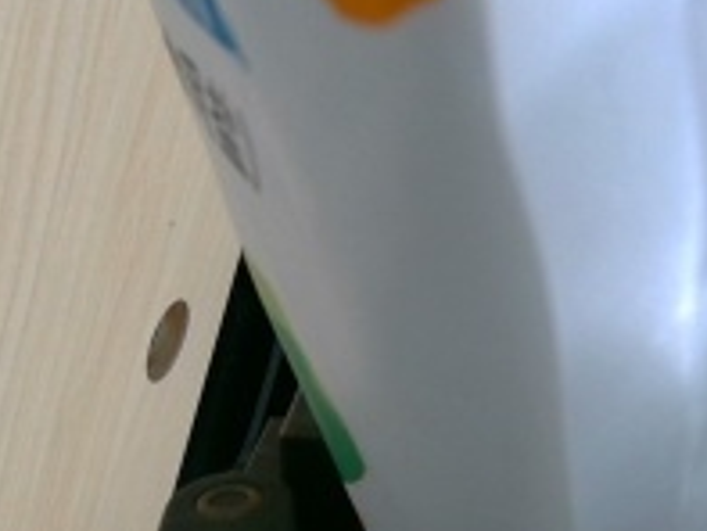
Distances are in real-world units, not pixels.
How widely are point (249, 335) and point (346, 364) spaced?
1.304 m

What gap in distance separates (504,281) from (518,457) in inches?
0.65

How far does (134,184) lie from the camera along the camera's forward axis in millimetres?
365

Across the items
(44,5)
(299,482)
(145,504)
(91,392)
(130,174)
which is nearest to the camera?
(299,482)

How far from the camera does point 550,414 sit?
5.6 cm

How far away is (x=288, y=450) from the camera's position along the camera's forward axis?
81mm

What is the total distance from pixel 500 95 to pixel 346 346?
0.024 metres

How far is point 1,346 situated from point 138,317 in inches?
4.30

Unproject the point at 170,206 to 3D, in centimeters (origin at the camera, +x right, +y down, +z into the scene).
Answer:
(-9.0, -2.9, 40.7)

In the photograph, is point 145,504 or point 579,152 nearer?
point 579,152

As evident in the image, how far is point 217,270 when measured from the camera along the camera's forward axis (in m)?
0.501

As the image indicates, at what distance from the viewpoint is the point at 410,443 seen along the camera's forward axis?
0.063m

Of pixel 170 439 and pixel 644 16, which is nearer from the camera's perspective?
pixel 644 16

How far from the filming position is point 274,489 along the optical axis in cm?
7.5

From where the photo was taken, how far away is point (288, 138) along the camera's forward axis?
0.170 feet

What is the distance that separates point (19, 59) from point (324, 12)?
0.814 ft

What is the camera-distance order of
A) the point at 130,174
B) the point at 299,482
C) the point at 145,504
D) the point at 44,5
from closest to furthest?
the point at 299,482 → the point at 44,5 → the point at 130,174 → the point at 145,504

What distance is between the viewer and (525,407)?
0.056 m

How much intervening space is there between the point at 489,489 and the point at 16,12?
244mm

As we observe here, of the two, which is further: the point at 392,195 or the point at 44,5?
the point at 44,5

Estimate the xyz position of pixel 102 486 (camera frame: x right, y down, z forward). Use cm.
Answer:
(-13.3, 11.9, 42.8)

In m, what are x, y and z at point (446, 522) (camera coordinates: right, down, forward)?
(0.008, 0.022, 0.066)

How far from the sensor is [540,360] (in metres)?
0.054
